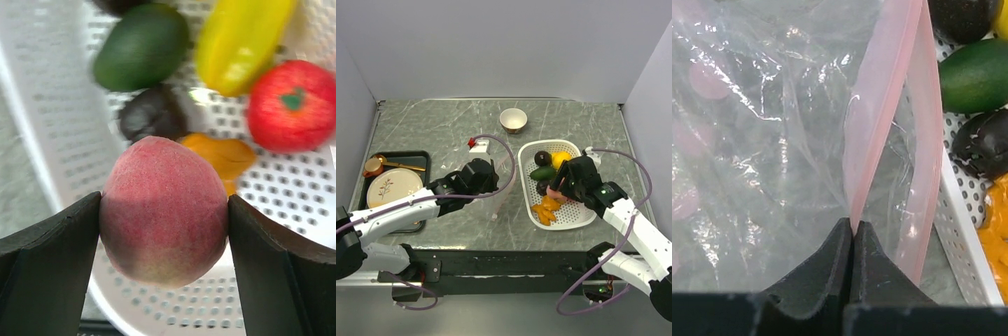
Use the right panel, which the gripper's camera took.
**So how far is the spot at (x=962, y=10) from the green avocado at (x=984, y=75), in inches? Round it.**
2 in

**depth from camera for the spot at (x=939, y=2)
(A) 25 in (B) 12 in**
(B) 12 in

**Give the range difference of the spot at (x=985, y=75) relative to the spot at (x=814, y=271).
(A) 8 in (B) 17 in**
(A) 8 in

